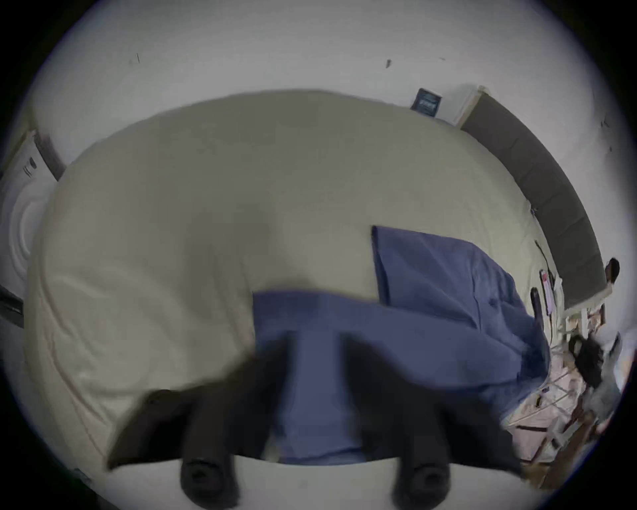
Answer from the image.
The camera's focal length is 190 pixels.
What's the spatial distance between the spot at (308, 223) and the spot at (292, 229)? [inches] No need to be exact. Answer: They're about 1in apart.
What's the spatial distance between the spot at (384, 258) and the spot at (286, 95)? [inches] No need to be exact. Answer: They're about 25in apart.
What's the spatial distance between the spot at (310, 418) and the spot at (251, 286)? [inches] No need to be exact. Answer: They're about 6in apart.
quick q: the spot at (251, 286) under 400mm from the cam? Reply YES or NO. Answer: YES.
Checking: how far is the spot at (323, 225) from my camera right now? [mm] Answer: Around 241mm.
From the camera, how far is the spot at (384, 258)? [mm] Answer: 232mm, roughly.
